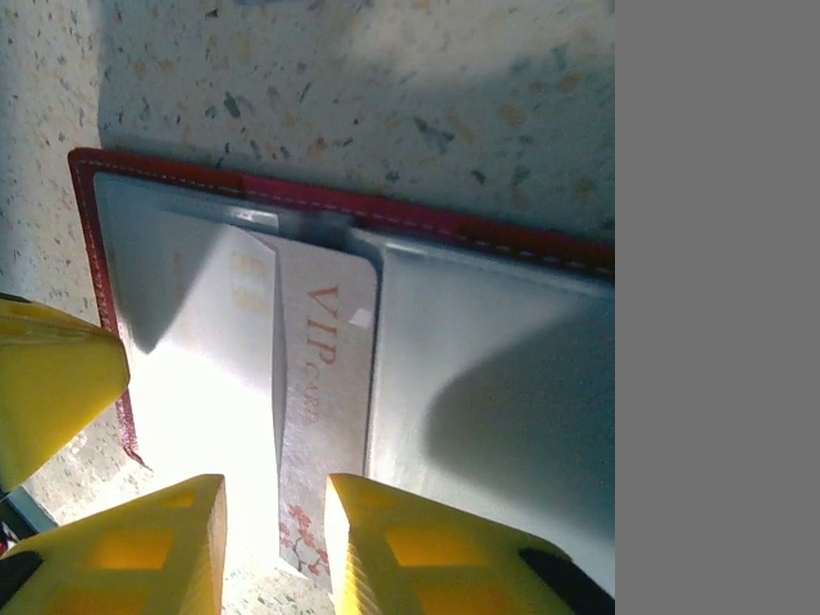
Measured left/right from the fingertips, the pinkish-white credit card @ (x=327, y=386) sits 1.0 cm to the right.
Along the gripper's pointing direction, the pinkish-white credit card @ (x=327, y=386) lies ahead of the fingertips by 1.4 cm.
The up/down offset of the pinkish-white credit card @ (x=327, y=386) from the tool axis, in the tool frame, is 1.5 cm up.
